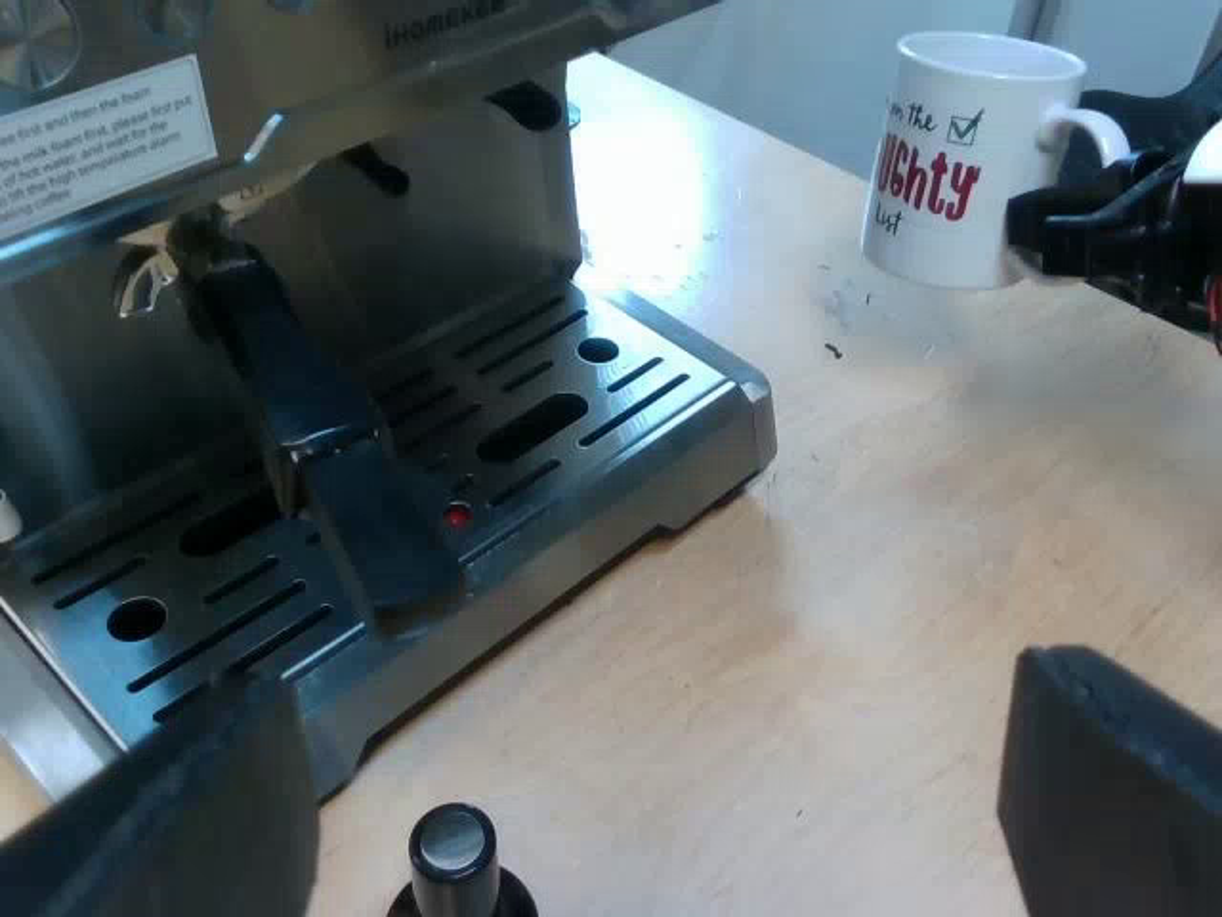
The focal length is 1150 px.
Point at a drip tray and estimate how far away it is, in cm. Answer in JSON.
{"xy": [631, 392], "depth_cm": 49.3}
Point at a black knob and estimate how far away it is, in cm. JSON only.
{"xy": [455, 851], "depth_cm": 32.6}
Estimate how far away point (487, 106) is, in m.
0.458
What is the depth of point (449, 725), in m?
0.435
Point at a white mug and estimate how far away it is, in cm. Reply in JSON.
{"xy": [965, 163], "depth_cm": 48.8}
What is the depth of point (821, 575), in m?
0.502
